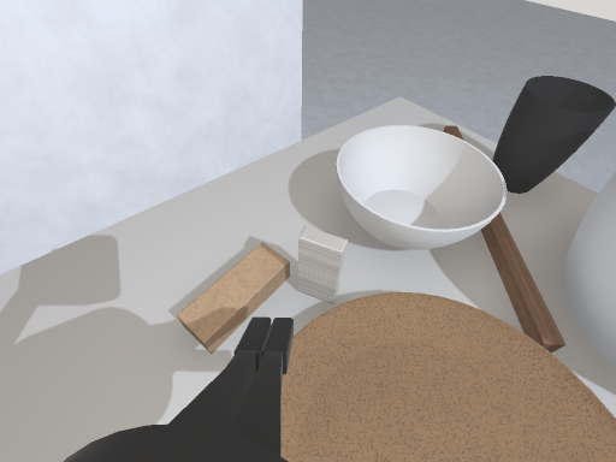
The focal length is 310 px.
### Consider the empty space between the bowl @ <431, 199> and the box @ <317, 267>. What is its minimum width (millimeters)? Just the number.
35

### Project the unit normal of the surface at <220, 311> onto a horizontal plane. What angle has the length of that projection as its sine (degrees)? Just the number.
0

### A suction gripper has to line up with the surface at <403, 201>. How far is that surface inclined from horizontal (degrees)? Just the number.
0

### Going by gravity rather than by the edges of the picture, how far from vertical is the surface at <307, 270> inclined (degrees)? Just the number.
0

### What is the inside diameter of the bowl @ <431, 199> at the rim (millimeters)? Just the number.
119

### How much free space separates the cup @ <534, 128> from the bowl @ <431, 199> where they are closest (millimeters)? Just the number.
43

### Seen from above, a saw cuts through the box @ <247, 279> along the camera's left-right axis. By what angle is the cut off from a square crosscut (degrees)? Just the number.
38

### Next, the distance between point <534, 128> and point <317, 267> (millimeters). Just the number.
213

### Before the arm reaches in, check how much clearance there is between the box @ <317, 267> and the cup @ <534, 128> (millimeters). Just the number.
195

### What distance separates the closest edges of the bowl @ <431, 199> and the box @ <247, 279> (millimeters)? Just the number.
58

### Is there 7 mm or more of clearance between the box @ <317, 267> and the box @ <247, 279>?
Yep.

